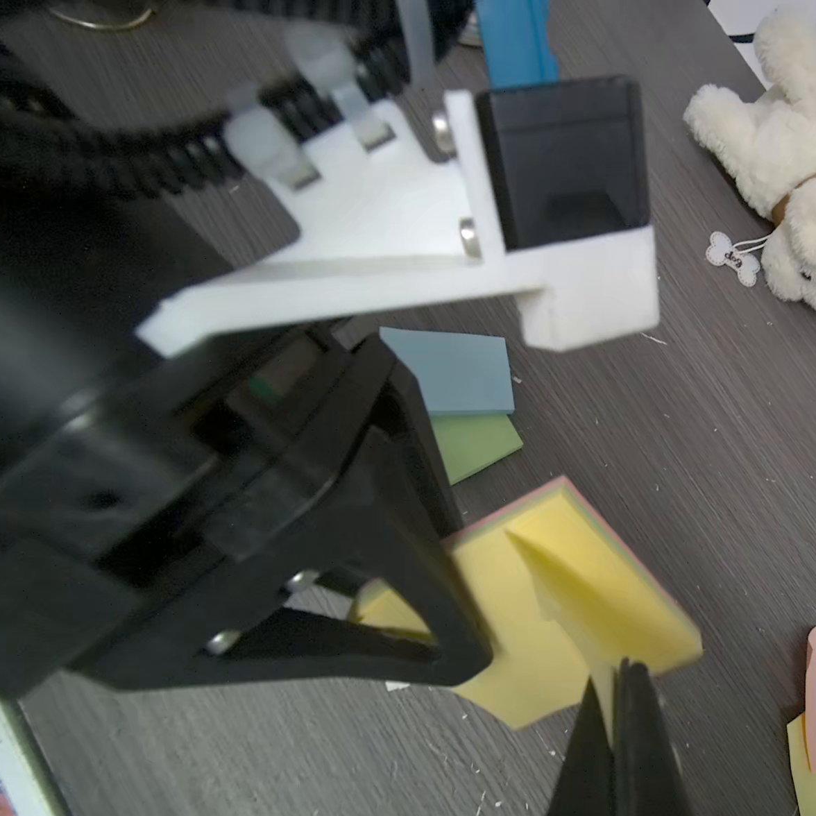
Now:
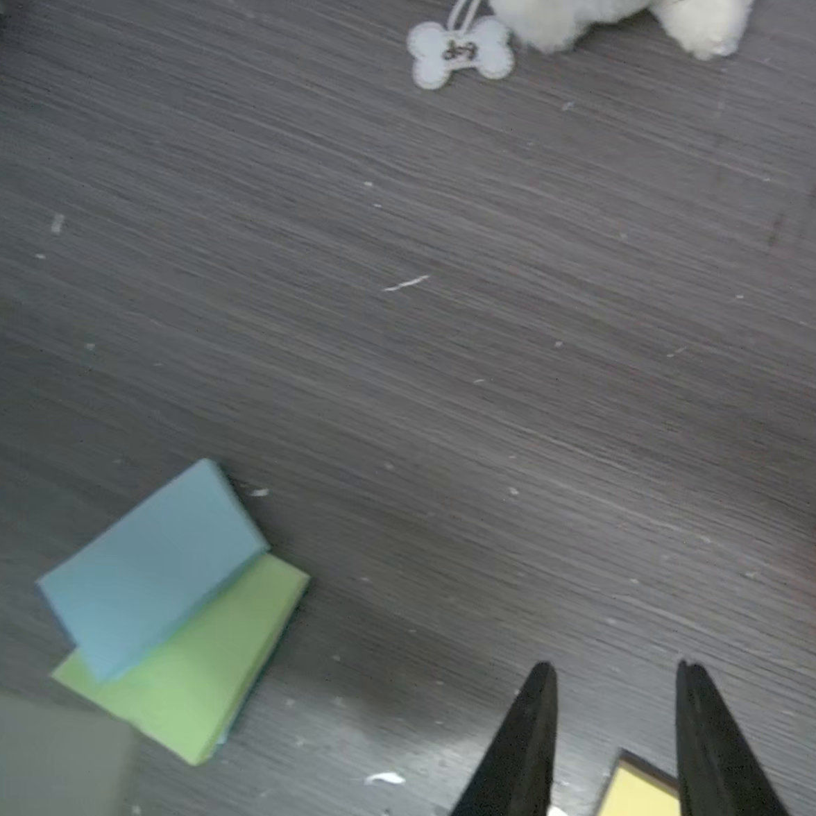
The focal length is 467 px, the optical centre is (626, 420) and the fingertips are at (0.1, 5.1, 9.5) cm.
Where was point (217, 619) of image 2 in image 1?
[454, 431]
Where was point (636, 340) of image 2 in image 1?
[754, 459]
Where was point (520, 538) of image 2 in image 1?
[648, 516]
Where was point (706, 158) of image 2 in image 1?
out of view
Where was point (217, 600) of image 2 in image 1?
[464, 420]
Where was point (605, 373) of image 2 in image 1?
[731, 463]
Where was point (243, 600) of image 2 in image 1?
[475, 432]
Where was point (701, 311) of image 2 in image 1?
[791, 470]
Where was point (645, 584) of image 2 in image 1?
[703, 593]
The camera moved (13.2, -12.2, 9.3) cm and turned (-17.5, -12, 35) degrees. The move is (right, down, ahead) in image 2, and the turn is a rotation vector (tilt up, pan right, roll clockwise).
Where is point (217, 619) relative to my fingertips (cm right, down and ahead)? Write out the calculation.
Match in image 1: (454, 431)
Lens distortion: small
With the camera's turn undone = (454, 431) rotated by (17.5, 12, -35) degrees = (546, 363)
Disparity in x = 546 - 217 = 329 px
Pixels from centre = 546 - 626 = -80 px
Depth = (focal length · move right - pixels from centre · move ahead) / disparity = (467 · 13.2 - (-80) · 9.3) / 329 = (6164.4 - (-744)) / 329 = 6908.4 / 329 = 21.0 cm
Right of the camera ≈ -18.4 cm
Down from the camera ≈ 8.4 cm
Offset = (right, down, depth) - fingertips = (-18.4, 8.4, 21.0) - (0.1, 5.1, 9.5) = (-18.5, 3.3, 11.5) cm
Would the fingertips close on that exact spot? no
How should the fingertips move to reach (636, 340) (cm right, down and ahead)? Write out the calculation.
Match in image 1: (754, 459)
Lens distortion: small
With the camera's turn undone = (754, 459) rotated by (17.5, 12, -35) degrees = (824, 195)
Disparity in x = 824 - 636 = 188 px
Pixels from centre = 824 - 626 = 198 px
Depth = (focal length · move right - pixels from centre · move ahead) / disparity = (467 · 13.2 - 198 · 9.3) / 188 = (6164.4 - 1841.4) / 188 = 4323 / 188 = 23.0 cm
Right of the camera ≈ 0.5 cm
Down from the camera ≈ -3.7 cm
Offset = (right, down, depth) - fingertips = (0.5, -3.7, 23.0) - (0.1, 5.1, 9.5) = (0.4, -8.8, 13.5) cm
Would the fingertips close on that exact spot? no
